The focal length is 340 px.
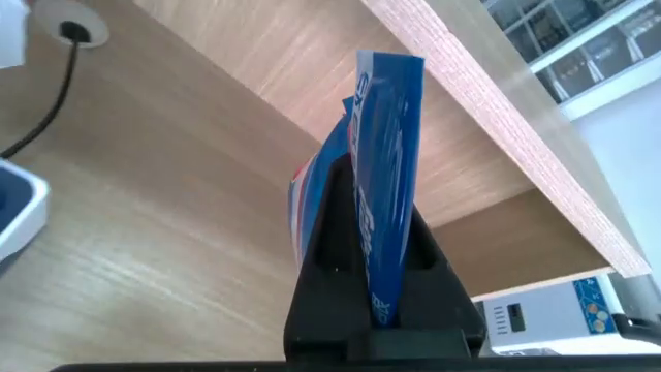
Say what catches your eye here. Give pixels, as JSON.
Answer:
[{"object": "blue packet", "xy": [384, 145]}]

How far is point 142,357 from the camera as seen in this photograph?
27.8 centimetres

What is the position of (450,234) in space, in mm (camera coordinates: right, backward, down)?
(154, -420, 64)

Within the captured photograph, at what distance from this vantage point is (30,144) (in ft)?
0.939

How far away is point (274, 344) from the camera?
352 millimetres

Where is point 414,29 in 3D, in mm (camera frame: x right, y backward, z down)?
(46, -177, -81)

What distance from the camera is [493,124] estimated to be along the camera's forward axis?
0.201m

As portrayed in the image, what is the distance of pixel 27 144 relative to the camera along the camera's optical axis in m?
0.283

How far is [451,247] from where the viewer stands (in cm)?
40.8

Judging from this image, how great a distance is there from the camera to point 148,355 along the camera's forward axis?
28.1 centimetres

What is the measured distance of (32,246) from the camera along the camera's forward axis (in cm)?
25.5
